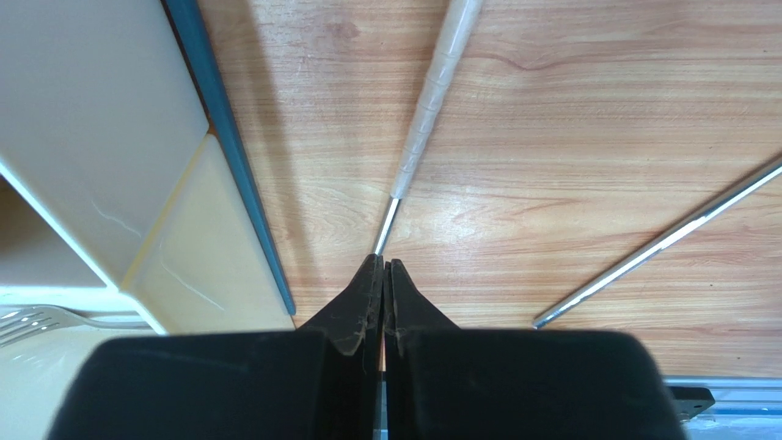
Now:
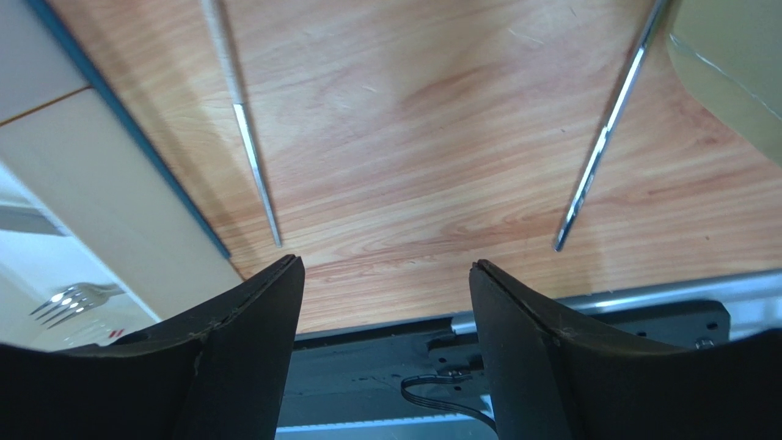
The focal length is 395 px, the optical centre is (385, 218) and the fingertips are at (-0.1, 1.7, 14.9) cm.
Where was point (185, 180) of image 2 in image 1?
[282, 242]
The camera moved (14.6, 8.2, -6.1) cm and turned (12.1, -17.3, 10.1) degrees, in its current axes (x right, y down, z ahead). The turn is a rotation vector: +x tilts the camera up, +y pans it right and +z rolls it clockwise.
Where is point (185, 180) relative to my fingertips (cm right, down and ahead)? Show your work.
Match in image 1: (282, 242)
Lens distortion: small
Corrected for the turn = (282, 242) rotated by (-12.1, 17.3, -10.1) degrees = (415, 334)
Disparity in x = 415 - 185 = 230 px
Pixels from centre = 415 - 385 = 30 px
Depth = (focal length · move right - pixels from centre · move ahead) / disparity = (395 · 14.6 - 30 · (-6.1)) / 230 = (5767 - (-183)) / 230 = 5950 / 230 = 25.9 cm
Right of the camera = (x - centre x) · depth / focal length = (185 - 385) · 25.9 / 395 = -13.1 cm
Down from the camera = (y - centre y) · depth / focal length = (180 - 218) · 25.9 / 395 = -2.5 cm
From the fingertips = (right, down, depth) - fingertips = (-13.1, -2.5, 25.9) - (-0.1, 1.7, 14.9) = (-13.0, -4.2, 11.0) cm
Between the fingers? no
